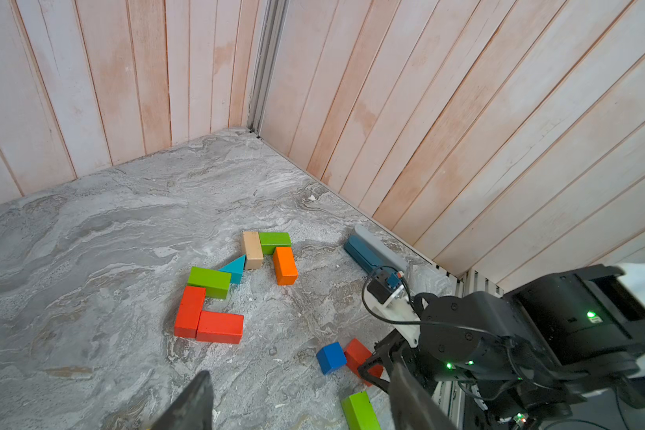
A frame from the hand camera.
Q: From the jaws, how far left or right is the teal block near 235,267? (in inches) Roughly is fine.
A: 4 inches left, more or less.
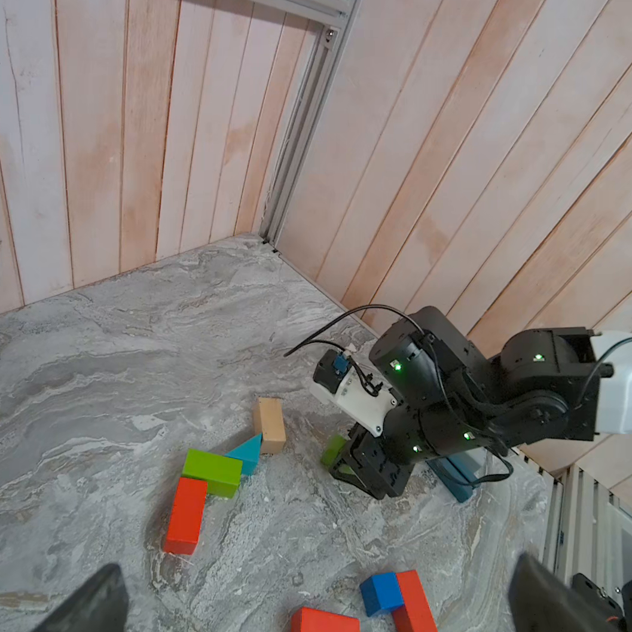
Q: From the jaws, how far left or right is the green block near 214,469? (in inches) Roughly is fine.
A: 4 inches left, more or less.
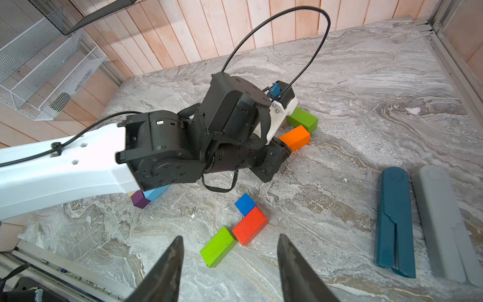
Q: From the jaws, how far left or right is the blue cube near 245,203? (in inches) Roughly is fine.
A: 1 inch right, more or less.
